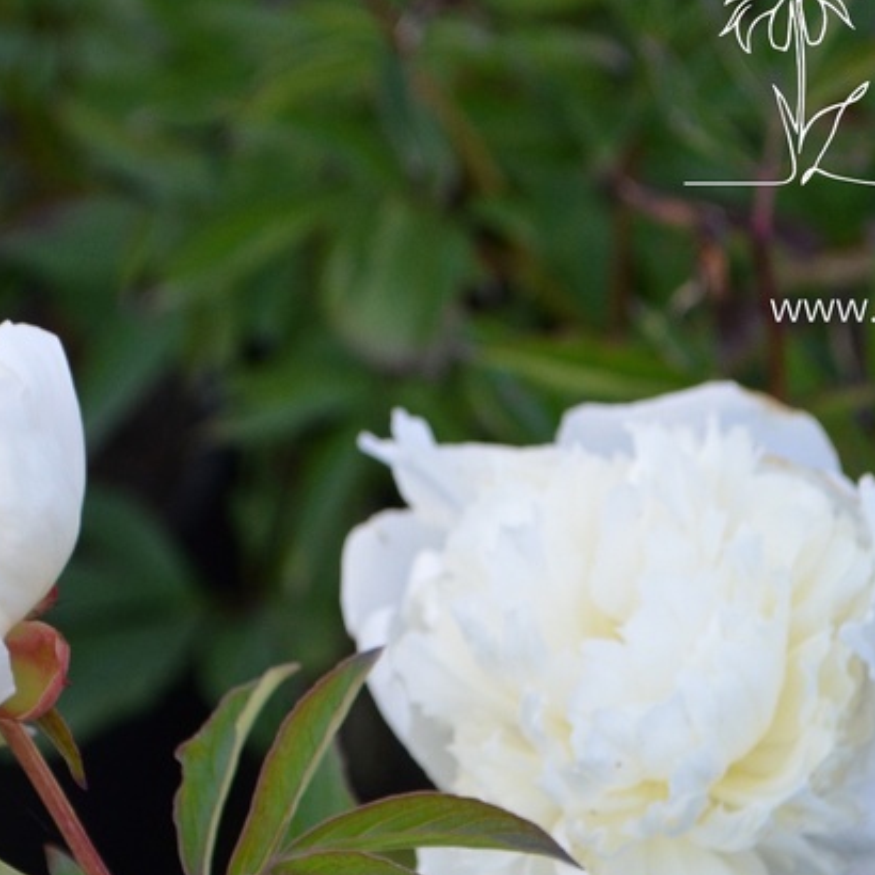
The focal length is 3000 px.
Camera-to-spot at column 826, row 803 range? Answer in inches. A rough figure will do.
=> 23 inches
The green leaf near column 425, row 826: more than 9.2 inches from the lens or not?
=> Yep
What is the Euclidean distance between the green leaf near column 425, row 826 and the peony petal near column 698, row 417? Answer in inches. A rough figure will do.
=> 6 inches
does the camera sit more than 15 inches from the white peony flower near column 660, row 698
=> Yep
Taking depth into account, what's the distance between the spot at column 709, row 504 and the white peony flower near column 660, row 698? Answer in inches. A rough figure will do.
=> 2 inches
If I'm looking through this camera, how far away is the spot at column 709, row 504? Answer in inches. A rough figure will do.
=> 24 inches
